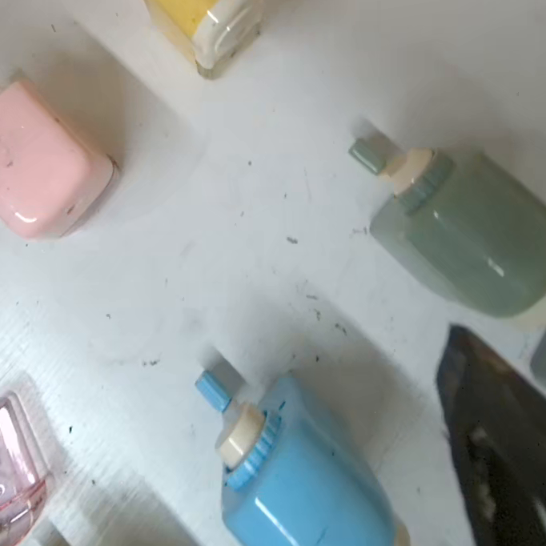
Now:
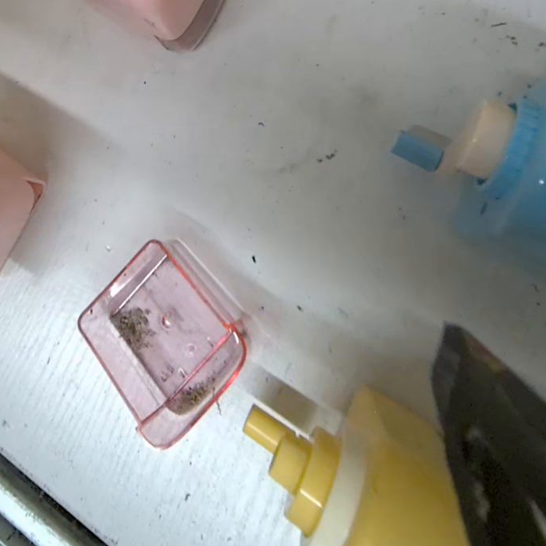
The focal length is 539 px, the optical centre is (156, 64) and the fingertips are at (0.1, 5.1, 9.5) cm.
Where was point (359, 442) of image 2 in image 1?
out of view
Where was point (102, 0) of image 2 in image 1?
out of view
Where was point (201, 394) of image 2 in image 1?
out of view
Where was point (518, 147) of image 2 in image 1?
[253, 461]
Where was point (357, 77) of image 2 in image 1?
[194, 302]
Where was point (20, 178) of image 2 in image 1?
out of view
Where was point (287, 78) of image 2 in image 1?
[140, 284]
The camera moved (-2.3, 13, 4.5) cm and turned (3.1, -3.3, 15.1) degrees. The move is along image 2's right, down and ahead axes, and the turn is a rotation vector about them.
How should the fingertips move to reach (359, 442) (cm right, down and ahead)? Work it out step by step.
Same point in image 1: out of view, so can't triangulate
Depth ~ 17.4 cm
Right of the camera ~ 6.5 cm
Down from the camera ~ 11.4 cm
Offset = (right, down, depth) - fingertips = (6.5, 11.4, 17.4) - (0.1, 5.1, 9.5) = (6.4, 6.3, 7.9) cm
Between the fingers? no
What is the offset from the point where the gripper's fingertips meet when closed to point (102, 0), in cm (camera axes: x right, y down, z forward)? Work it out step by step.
Same point in image 1: out of view, so can't triangulate
Depth ~ 25.1 cm
Right of the camera ~ -2.5 cm
Down from the camera ~ -2.8 cm
Offset = (right, down, depth) - fingertips = (-2.5, -2.8, 25.1) - (0.1, 5.1, 9.5) = (-2.6, -7.9, 15.6) cm
Between the fingers? no
